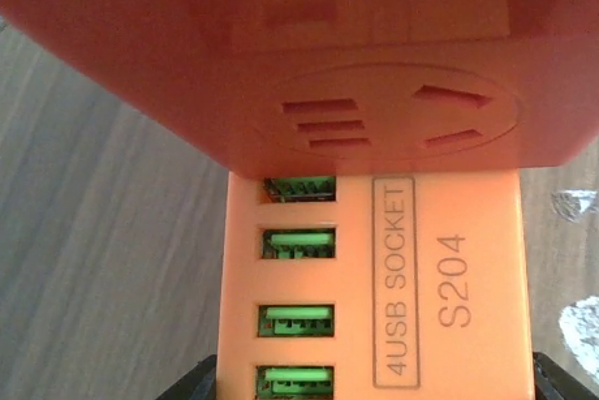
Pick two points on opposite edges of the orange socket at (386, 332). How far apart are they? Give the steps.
Physical size ≈ 5.0 cm
Edge pixels: (220, 332), (529, 332)
Size in pixels = 529 − 220 = 309 px
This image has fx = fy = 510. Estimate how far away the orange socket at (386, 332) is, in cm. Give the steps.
Depth = focal length × physical size ÷ size in pixels = 510 × 5.0 ÷ 309 = 8.3 cm
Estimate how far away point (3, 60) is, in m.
0.135
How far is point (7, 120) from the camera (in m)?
0.131
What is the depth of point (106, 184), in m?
0.124
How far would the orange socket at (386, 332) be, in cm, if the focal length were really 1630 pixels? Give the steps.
Depth = focal length × physical size ÷ size in pixels = 1630 × 5.0 ÷ 309 = 26.4 cm
